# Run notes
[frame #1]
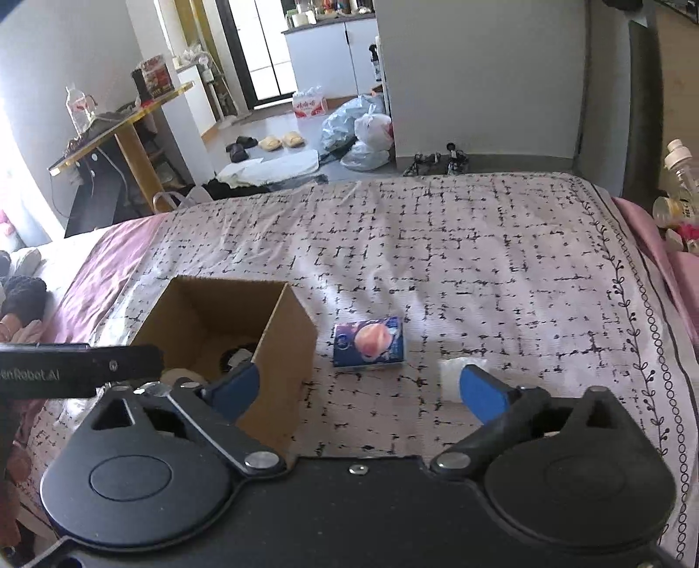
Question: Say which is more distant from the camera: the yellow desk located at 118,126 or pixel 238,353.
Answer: the yellow desk located at 118,126

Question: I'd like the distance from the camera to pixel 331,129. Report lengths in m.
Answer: 1.575 meters

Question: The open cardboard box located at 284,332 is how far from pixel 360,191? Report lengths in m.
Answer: 0.354 meters

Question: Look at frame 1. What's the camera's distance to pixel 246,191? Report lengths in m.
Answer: 1.521 meters

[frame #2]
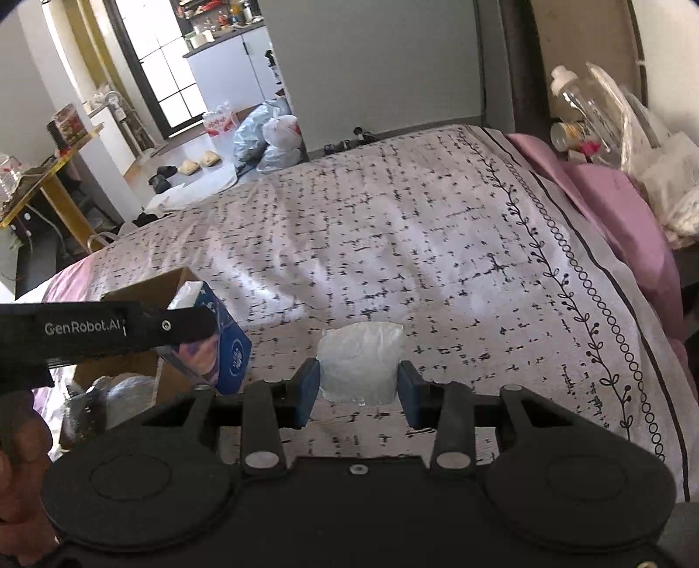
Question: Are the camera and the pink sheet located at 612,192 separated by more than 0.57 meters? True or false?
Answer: false

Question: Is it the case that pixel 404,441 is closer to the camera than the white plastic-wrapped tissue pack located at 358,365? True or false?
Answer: false

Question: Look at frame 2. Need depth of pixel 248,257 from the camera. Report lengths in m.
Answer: 0.447 meters

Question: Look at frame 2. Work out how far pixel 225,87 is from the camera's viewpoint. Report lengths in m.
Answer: 2.101 meters

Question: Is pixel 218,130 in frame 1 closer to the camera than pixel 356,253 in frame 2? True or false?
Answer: false

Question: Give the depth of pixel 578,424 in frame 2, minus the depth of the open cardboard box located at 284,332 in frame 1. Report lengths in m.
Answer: -0.206 meters

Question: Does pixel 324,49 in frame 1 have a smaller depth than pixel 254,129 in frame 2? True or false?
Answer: false

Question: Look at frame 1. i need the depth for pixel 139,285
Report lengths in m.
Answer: 0.511 meters

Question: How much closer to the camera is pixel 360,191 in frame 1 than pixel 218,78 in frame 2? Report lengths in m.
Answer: 1.478 meters

